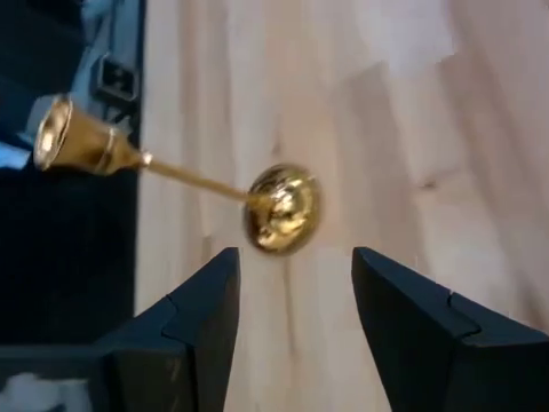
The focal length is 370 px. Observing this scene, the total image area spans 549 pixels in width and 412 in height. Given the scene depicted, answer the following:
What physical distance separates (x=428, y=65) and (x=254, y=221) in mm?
150

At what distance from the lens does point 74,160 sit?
15.1 centimetres

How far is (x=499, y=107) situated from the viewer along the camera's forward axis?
0.19 metres

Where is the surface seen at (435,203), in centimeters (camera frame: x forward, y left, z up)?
(20.2, -8.7, 0.2)

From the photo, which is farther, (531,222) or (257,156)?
(257,156)

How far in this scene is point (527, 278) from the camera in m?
0.17

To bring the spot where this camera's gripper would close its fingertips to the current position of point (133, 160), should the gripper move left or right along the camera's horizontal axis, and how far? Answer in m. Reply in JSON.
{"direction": "left", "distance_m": 0.074}

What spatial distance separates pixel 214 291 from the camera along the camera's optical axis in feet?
0.25

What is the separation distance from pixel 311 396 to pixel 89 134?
0.19 m

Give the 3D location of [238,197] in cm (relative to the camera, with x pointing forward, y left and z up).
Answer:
(24.1, 2.3, 0.6)

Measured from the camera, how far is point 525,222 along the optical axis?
0.17m

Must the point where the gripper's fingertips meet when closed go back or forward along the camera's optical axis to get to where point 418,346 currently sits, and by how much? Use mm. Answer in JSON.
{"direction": "back", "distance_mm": 38}

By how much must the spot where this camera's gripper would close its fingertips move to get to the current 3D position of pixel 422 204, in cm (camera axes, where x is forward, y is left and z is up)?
(9.6, -7.2, 1.9)

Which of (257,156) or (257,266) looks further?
(257,156)

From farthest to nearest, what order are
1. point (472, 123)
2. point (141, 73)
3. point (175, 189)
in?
1. point (141, 73)
2. point (175, 189)
3. point (472, 123)

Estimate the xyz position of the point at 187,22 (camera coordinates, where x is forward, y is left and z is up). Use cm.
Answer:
(40.4, 9.6, 20.2)

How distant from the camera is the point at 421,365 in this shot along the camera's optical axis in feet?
0.23

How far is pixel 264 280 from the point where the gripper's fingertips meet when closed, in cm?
15.6

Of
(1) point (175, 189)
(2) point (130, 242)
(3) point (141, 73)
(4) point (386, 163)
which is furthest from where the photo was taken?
(3) point (141, 73)

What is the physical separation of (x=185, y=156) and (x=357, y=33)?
0.18 meters

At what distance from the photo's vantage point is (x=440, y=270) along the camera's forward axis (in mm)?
192

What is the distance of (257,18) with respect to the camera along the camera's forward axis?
1.080ft

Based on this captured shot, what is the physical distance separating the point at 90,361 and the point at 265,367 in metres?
0.23

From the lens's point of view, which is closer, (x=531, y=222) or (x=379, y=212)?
(x=531, y=222)

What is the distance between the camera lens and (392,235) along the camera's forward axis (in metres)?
0.21

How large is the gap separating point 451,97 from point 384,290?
165 mm

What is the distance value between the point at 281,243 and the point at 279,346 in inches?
2.63
